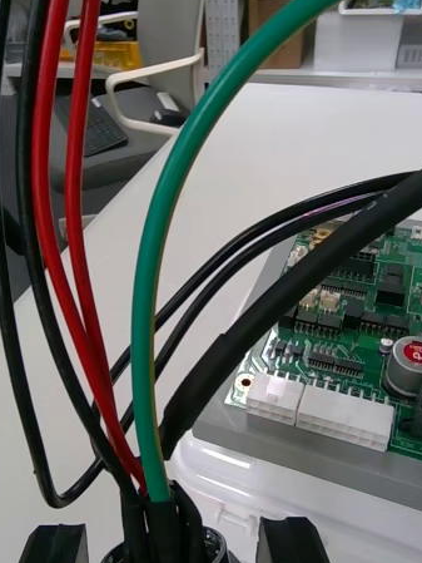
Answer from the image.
Give me the depth of pixel column 386, row 450. Give it in millimetres.
=> 167
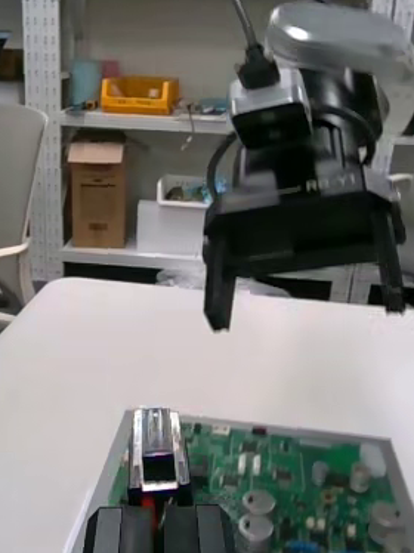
Give me the depth of pixel column 25, row 294. Give it in millimetres.
=> 1374
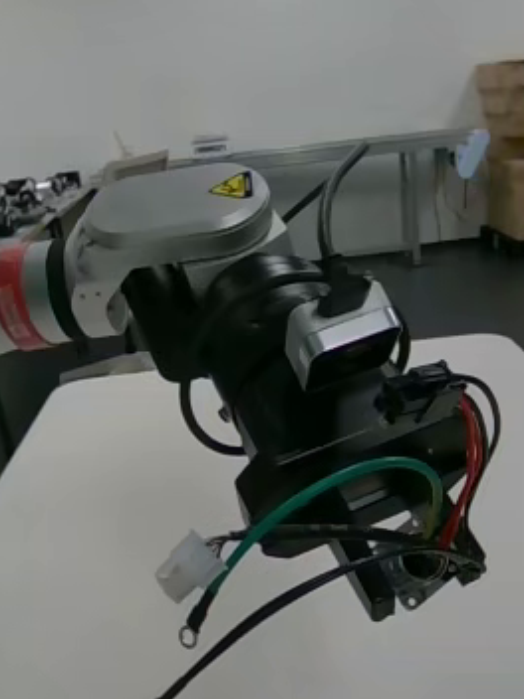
Give me the depth of pixel column 278, row 286. Give it in millimetres.
=> 395
